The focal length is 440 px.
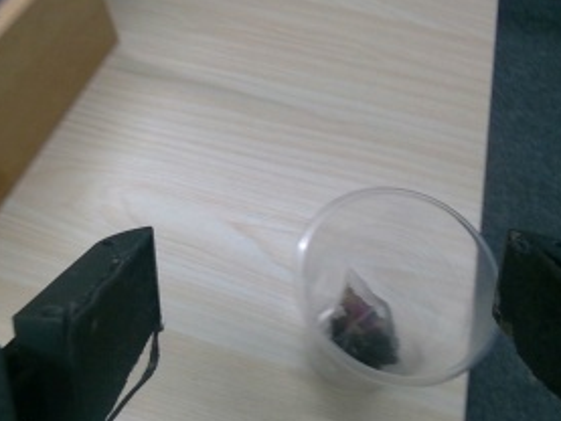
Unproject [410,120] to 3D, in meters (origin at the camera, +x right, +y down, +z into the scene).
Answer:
(0.090, -0.063, 0.307)

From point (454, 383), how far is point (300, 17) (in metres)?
0.292

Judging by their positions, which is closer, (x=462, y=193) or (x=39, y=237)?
(x=39, y=237)

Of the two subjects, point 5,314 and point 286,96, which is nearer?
point 5,314

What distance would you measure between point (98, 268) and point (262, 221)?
188mm

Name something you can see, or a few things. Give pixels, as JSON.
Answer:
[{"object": "clear plastic cup", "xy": [399, 284]}, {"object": "translucent pyramid tea bag", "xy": [363, 324]}]

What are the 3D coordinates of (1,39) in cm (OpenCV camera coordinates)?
(-14.7, -9.0, 23.5)

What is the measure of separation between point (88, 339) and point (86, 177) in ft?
0.761

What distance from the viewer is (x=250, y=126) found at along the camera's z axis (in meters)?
0.300

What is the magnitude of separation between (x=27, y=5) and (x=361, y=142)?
21.1cm

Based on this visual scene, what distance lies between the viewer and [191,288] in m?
0.241

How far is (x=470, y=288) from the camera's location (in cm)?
17.3

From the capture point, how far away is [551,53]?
4.276ft

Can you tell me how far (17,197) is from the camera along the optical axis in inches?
10.52

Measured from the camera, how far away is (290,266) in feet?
0.815

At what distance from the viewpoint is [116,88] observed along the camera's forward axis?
31.5cm

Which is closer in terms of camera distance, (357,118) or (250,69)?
(357,118)

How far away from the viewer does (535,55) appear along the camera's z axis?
1.295 m
